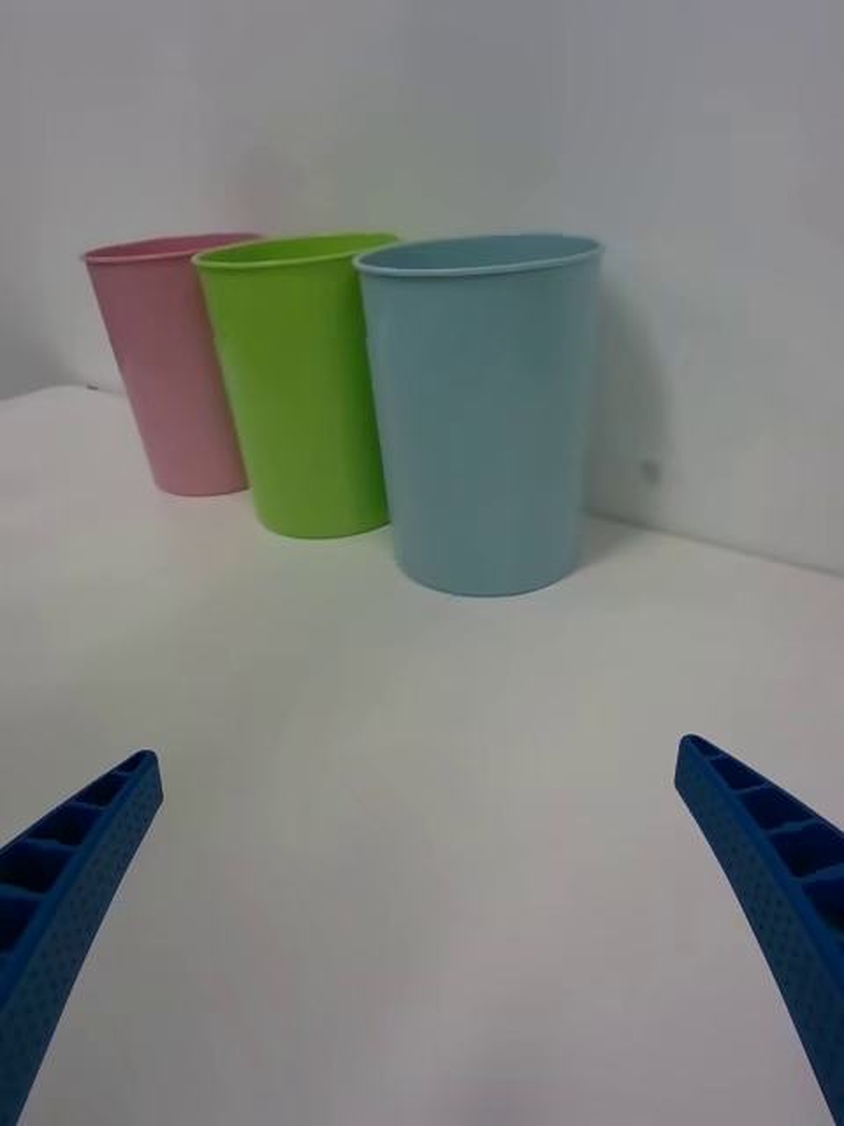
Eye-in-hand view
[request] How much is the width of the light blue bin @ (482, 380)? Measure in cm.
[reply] 14.3 centimetres
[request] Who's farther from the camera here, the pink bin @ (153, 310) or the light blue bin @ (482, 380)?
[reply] the pink bin
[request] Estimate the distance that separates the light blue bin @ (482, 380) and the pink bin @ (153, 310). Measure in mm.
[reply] 329 millimetres
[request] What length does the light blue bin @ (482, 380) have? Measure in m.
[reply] 0.262 metres
